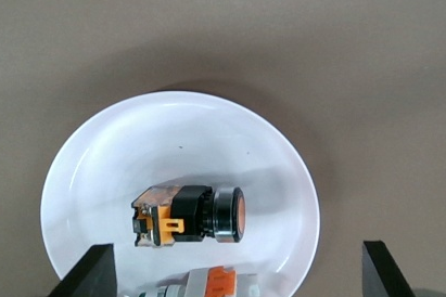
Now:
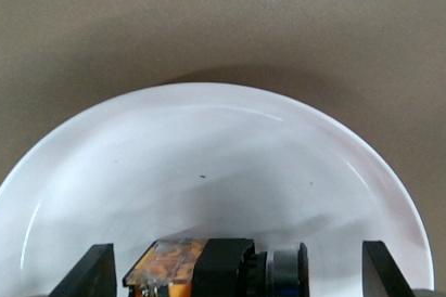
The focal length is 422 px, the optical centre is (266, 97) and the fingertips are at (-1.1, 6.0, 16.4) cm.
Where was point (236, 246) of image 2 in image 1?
[198, 189]
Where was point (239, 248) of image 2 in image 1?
[200, 190]
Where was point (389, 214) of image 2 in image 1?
[294, 174]
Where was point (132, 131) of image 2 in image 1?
[137, 118]
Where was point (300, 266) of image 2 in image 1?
[234, 199]
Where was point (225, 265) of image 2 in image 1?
[191, 197]
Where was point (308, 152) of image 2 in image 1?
[245, 133]
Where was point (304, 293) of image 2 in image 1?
[235, 215]
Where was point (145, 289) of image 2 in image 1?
[144, 210]
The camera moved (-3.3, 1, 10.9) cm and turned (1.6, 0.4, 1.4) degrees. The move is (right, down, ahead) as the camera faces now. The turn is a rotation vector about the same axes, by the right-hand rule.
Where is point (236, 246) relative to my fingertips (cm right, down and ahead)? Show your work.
In image 1: (198, 189)
Lens distortion: small
Corrected for the turn = (198, 189) rotated by (-1.6, -0.4, -1.4) degrees = (197, 203)
Shift in y = 203 - 246 = -43 px
Pixels from centre = 203 - 97 = 106 px
Depth = (focal length * move down - pixels from centre * move ahead) / shift = (422 * 1 - 106 * 10.9) / (-43) = (422 - 1155.4) / (-43) = -733.4 / (-43) = 17.1 cm
Right of the camera = (x - centre x) * depth / focal length = (236 - 266) * 17.1 / 422 = -1.2 cm
Down from the camera = (y - centre y) * depth / focal length = (246 - 97) * 17.1 / 422 = 6.0 cm
Offset = (right, down, depth) - fingertips = (-1.2, 6.0, 17.1) - (-1.1, 6.0, 16.4) = (-0.1, 0.0, 0.7) cm
Would closing now pinch that exact spot? maybe
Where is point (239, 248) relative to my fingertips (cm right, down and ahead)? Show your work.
In image 1: (200, 190)
Lens distortion: small
Corrected for the turn = (200, 190) rotated by (-1.6, -0.4, -1.4) degrees = (199, 204)
Shift in y = 204 - 248 = -44 px
Pixels from centre = 204 - 97 = 107 px
Depth = (focal length * move down - pixels from centre * move ahead) / shift = (422 * 1 - 107 * 10.9) / (-44) = (422 - 1166.3) / (-44) = -744.3 / (-44) = 16.9 cm
Right of the camera = (x - centre x) * depth / focal length = (239 - 266) * 16.9 / 422 = -1.1 cm
Down from the camera = (y - centre y) * depth / focal length = (248 - 97) * 16.9 / 422 = 6.0 cm
Offset = (right, down, depth) - fingertips = (-1.1, 6.0, 16.9) - (-1.1, 6.0, 16.4) = (0.0, 0.0, 0.5) cm
Would closing now pinch that exact spot? maybe
